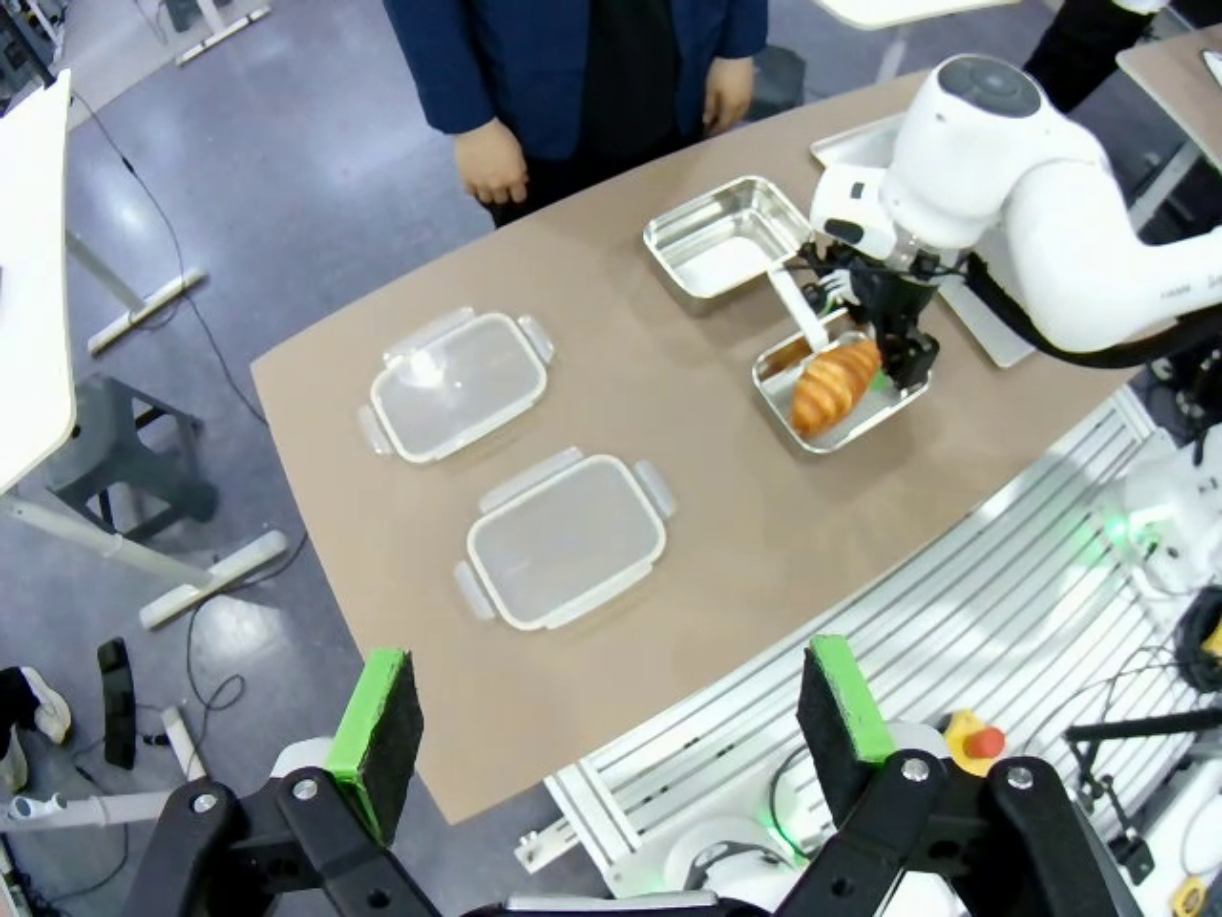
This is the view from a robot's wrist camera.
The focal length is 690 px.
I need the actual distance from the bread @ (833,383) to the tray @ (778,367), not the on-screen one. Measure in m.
Roughly 0.124 meters.
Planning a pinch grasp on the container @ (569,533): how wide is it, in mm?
Roughly 162 millimeters.
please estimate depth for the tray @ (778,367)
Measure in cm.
Roughly 74.3 centimeters.
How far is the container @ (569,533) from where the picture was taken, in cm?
Roughly 71.0 centimeters.
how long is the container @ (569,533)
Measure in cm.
Roughly 23.6 centimeters.
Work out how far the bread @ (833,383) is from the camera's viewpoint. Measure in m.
Roughly 0.625 meters.
